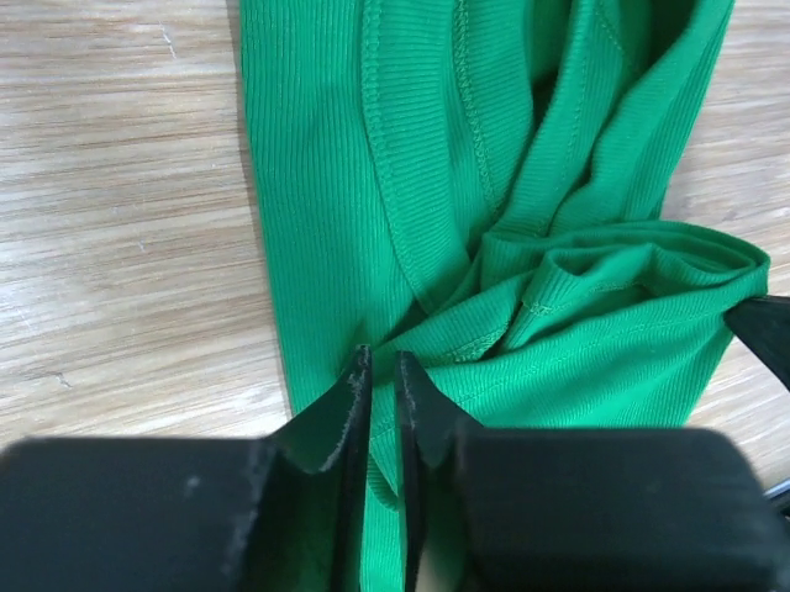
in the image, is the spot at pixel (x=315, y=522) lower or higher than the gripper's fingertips Lower
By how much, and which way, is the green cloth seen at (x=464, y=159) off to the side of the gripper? Right by 1.0 in
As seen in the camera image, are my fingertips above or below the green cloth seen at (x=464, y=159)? Below
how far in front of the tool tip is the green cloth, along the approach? 2.0 in
